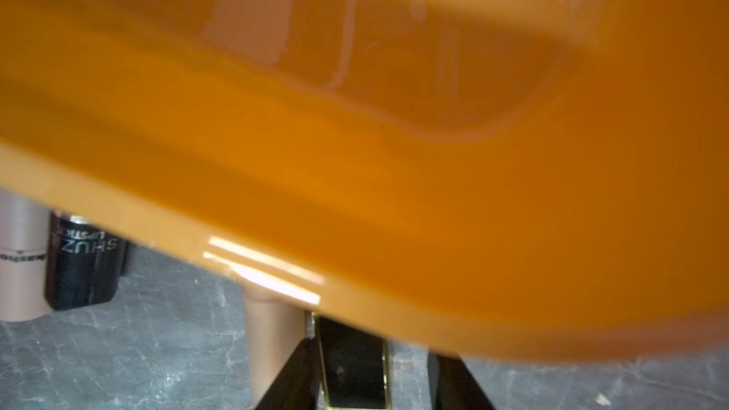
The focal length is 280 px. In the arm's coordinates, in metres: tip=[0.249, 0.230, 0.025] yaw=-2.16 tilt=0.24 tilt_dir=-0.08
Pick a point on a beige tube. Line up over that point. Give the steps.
Beige tube: at (274, 319)
Going straight down, the gripper lands at: (375, 337)
Error right in the image ≈ -0.032 m
Error up in the image ≈ 0.014 m
Image right, in the arm's axes = (cos(yaw), sin(yaw)) = (cos(-2.16), sin(-2.16)) = (-0.556, -0.831)
Image up, in the arm's axes = (-sin(yaw), cos(yaw)) = (0.831, -0.556)
Move = error right · image right + error up · image up = -0.032 · (-0.556, -0.831) + 0.014 · (0.831, -0.556) = (0.029, 0.019) m
New position = tip + move = (0.249, 0.230) + (0.029, 0.019) = (0.278, 0.249) m
Length of the move = √(0.029² + 0.019²) = 0.035 m
Lined up to begin with (within 0.02 m)? 0.035 ≥ 0.02, so no
